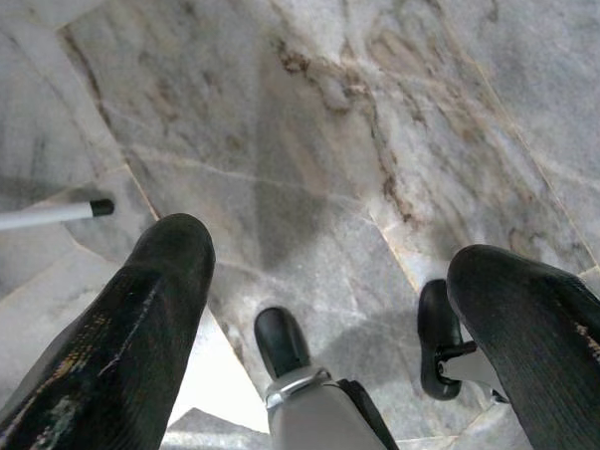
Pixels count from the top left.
Question: Tell me how far it is between pixel <335, 285> and pixel <559, 426>. [cm] Number only.
Answer: 60.4

Question: Along the viewing direction, how far away is pixel <559, 426>? [cm] Number only.
Answer: 6.3

Question: Guess how far pixel <210, 177> is from the lens. [cm] Number only.
Answer: 66.5

Question: camera to pixel <594, 318> distance pls
[cm] Number only.
Answer: 6.2

Question: What's the 3D distance pixel <594, 318> to pixel <210, 177>? [cm] Number only.
Answer: 63.9

